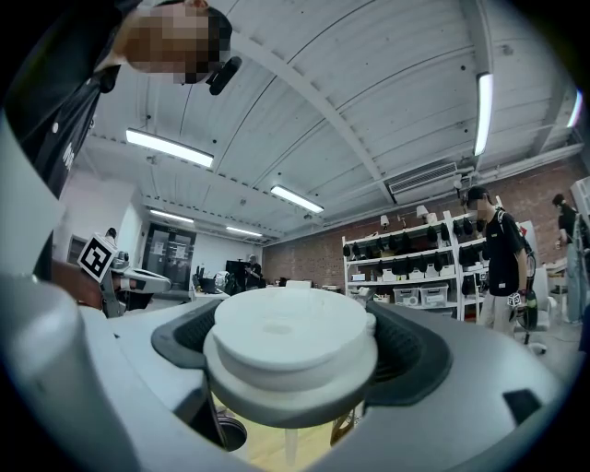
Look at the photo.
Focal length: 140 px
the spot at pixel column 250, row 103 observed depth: 1.23 metres
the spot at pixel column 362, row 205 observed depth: 3.28 metres
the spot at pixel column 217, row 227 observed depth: 4.70 metres
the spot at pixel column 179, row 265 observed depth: 4.25 metres
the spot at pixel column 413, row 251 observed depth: 1.91 metres
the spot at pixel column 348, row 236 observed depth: 3.56 metres
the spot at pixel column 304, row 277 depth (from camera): 4.41 metres
